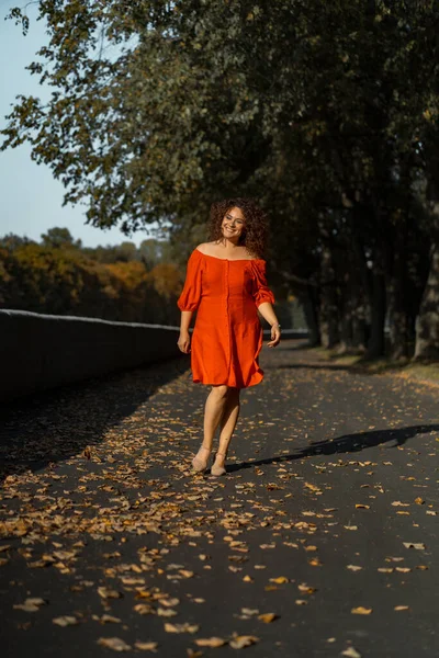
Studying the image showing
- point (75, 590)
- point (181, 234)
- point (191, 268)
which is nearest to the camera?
point (75, 590)

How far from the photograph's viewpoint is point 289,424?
492 inches

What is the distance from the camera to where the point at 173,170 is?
21031 mm

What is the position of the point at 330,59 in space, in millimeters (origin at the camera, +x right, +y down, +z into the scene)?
(2266, -5481, 19891)

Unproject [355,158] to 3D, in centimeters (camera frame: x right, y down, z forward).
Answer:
(358, -450, 2580)

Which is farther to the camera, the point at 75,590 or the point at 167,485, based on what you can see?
the point at 167,485

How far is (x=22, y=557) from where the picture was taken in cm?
515

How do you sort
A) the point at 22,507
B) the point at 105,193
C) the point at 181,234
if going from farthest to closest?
the point at 181,234
the point at 105,193
the point at 22,507

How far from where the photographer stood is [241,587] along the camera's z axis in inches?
186

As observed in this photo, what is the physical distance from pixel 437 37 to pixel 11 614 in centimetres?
1665

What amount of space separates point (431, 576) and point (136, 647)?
1.87 metres

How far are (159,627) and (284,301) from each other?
61.8 meters

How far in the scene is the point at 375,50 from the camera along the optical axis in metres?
20.2

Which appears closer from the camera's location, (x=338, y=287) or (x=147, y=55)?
(x=147, y=55)

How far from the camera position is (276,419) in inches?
522

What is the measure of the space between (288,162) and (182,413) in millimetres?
12929

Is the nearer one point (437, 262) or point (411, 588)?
point (411, 588)

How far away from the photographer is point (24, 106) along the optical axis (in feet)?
64.2

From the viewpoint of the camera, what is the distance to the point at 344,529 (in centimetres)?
611

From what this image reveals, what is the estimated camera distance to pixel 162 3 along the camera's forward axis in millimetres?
17109

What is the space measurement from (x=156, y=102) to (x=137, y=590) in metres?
15.9

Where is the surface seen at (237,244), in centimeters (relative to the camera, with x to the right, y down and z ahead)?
(15, -72, 823)

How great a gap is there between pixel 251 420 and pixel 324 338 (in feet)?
134
